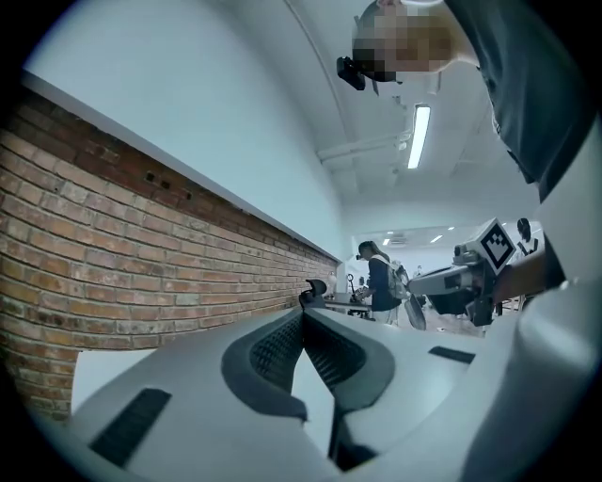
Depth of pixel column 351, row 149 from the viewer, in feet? 5.3 ft
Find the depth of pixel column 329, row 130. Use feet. 5.6 ft
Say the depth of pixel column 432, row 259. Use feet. 12.4 ft
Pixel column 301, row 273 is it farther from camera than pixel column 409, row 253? No
